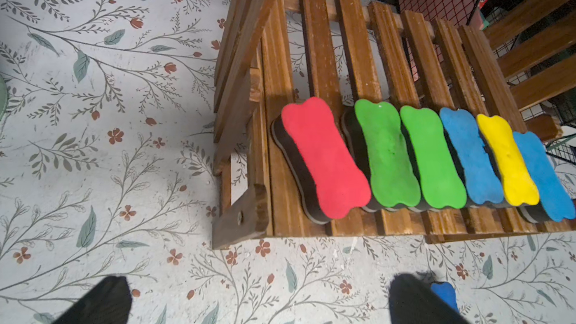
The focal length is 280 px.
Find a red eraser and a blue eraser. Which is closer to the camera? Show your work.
Red eraser: at (309, 122), depth: about 17.1 cm
Blue eraser: at (482, 182), depth: about 19.4 cm
Comparison: 17.1 < 19.4
Closer: red eraser
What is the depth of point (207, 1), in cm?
41.2
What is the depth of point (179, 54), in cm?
36.4
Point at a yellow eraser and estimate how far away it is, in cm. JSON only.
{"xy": [520, 189], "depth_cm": 20.2}
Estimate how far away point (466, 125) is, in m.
0.215
